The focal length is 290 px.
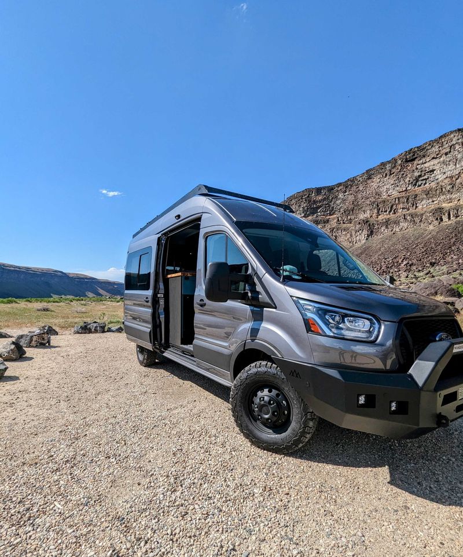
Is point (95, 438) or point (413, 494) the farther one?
point (95, 438)

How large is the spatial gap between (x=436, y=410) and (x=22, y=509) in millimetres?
3173

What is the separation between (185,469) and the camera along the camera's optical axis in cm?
261

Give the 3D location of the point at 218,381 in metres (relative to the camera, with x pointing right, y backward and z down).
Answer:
(-0.16, -3.54, 1.26)

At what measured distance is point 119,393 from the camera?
4.60 metres

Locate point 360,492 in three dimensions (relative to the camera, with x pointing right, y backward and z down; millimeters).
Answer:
(1035, -2324, 1711)

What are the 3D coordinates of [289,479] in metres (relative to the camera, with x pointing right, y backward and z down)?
(0.50, -2.48, 1.71)

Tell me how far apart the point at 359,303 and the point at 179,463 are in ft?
7.17

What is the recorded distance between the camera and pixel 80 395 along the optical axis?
4.52m

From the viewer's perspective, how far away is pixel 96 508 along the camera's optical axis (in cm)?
215

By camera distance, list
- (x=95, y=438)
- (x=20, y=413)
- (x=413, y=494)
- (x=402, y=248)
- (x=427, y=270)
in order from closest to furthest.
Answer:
1. (x=413, y=494)
2. (x=95, y=438)
3. (x=20, y=413)
4. (x=427, y=270)
5. (x=402, y=248)

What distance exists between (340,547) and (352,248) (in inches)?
2806

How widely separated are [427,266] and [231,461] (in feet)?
169

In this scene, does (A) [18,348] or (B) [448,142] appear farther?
(B) [448,142]

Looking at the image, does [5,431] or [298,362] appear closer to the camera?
[298,362]

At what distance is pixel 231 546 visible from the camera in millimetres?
1836

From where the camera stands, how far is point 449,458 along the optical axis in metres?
2.78

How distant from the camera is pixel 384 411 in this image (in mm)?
2230

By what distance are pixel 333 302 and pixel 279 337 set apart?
603 millimetres

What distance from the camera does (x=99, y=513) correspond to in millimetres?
2094

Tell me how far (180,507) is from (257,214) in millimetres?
3184

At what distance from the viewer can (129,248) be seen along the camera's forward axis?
747cm

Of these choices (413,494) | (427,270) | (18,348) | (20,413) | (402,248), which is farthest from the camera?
(402,248)
